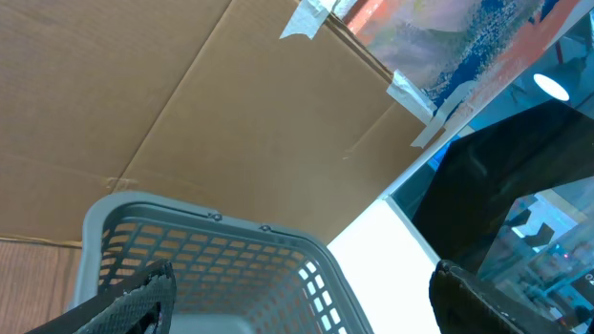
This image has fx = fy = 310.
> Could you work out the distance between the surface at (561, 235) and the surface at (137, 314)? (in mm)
772
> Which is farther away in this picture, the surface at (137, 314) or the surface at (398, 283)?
surface at (398, 283)
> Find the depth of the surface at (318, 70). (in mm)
517
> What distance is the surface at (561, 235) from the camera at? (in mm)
598
